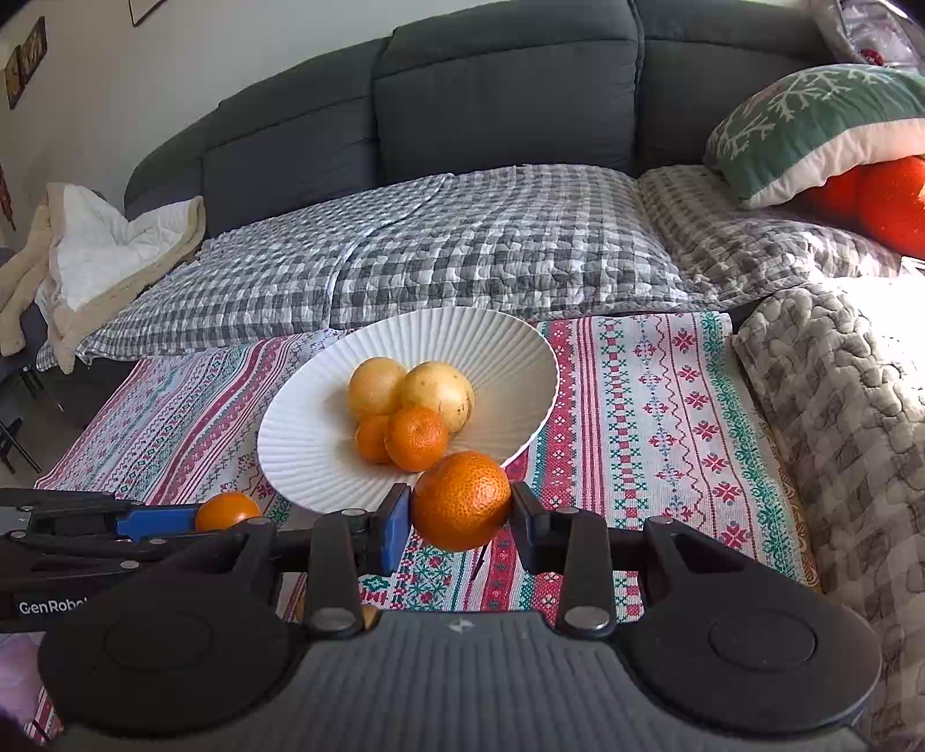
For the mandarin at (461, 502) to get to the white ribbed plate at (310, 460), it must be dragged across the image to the left.
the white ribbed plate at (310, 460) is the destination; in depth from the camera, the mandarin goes farther
